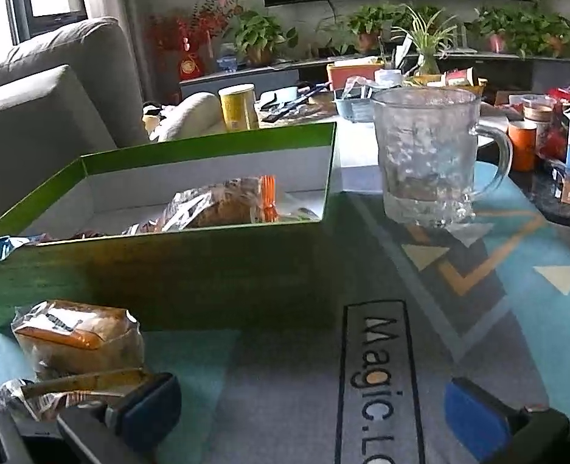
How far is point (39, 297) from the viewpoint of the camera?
0.28 metres

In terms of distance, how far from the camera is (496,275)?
0.27m

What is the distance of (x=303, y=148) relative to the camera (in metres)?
0.41

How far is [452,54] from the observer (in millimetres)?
2200

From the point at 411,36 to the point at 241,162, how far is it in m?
1.02

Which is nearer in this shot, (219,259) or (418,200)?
(219,259)

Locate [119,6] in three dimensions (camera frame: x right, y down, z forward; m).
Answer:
(-0.898, -1.225, 2.106)

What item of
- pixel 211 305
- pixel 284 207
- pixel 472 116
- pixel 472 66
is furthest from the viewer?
pixel 472 66

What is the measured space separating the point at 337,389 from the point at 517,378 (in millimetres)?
91

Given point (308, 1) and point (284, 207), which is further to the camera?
point (308, 1)

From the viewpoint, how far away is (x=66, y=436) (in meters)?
0.08

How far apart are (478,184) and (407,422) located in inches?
11.23

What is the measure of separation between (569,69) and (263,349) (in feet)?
9.02

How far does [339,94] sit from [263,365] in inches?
37.64

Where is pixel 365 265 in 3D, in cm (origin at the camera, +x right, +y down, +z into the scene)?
(5.5, 2.2, 30.7)

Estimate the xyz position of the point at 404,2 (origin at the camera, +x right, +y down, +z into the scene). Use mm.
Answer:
(655, -1321, 2278)

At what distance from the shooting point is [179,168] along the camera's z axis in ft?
1.44

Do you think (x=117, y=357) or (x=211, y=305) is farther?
(x=211, y=305)

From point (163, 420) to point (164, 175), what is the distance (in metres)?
0.36

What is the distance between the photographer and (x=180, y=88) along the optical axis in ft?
8.08

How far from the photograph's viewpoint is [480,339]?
223 millimetres

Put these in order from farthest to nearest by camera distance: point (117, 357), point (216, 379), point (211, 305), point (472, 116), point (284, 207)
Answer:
point (284, 207) > point (472, 116) > point (211, 305) > point (216, 379) > point (117, 357)

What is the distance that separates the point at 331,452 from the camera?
0.580 feet
